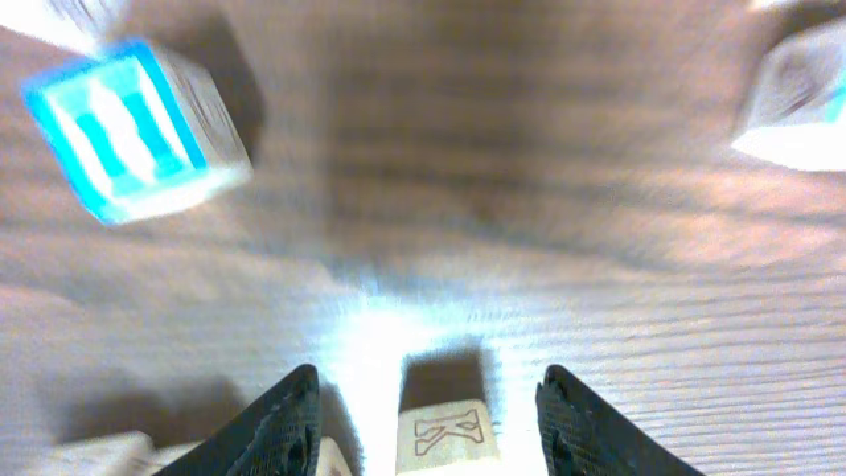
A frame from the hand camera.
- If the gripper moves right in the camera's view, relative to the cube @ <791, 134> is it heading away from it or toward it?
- toward it
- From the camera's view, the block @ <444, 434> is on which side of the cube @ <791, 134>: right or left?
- left
